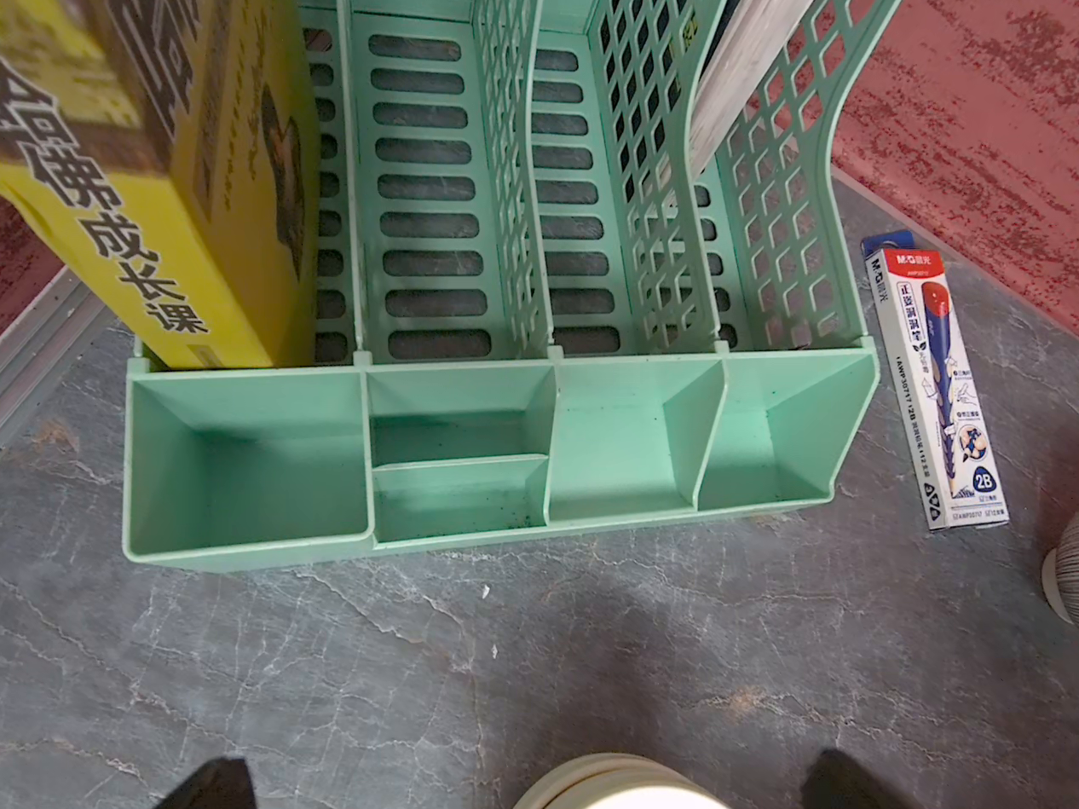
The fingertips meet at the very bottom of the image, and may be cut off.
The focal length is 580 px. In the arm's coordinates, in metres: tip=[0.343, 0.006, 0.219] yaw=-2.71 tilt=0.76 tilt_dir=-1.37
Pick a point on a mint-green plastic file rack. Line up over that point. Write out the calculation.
Mint-green plastic file rack: at (613, 262)
Going straight down, the gripper lands at: (439, 672)
Offset right in the image ≈ 0.100 m
Offset up in the image ≈ 0.227 m
Image right, in the arm's axes = (cos(yaw), sin(yaw)) = (cos(-2.71), sin(-2.71)) = (-0.908, -0.418)
Image up, in the arm's axes = (-sin(yaw), cos(yaw)) = (0.418, -0.908)
Move = offset right × image right + offset up × image up = 0.100 × (-0.908, -0.418) + 0.227 × (0.418, -0.908) = (0.004, -0.248) m
Target = tip + move = (0.343, 0.006) + (0.004, -0.248) = (0.347, -0.242) m
Length of the move = √(0.004² + (-0.248)²) = 0.248 m
Lined up before the move (within 0.02 m)? 0.248 ≥ 0.02, so no
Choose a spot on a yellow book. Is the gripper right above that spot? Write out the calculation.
Yellow book: at (107, 74)
Going straight down, the gripper lands at: (439, 672)
Offset right in the image ≈ -0.077 m
Offset up in the image ≈ 0.114 m
Image right, in the arm's axes = (cos(yaw), sin(yaw)) = (cos(-2.71), sin(-2.71)) = (-0.908, -0.418)
Image up, in the arm's axes = (-sin(yaw), cos(yaw)) = (0.418, -0.908)
Move = offset right × image right + offset up × image up = -0.077 × (-0.908, -0.418) + 0.114 × (0.418, -0.908) = (0.118, -0.071) m
Target = tip + move = (0.343, 0.006) + (0.118, -0.071) = (0.461, -0.065) m
Length of the move = √(0.118² + (-0.071)²) = 0.138 m
Lined up (within 0.02 m)? 0.138 ≥ 0.02, so no
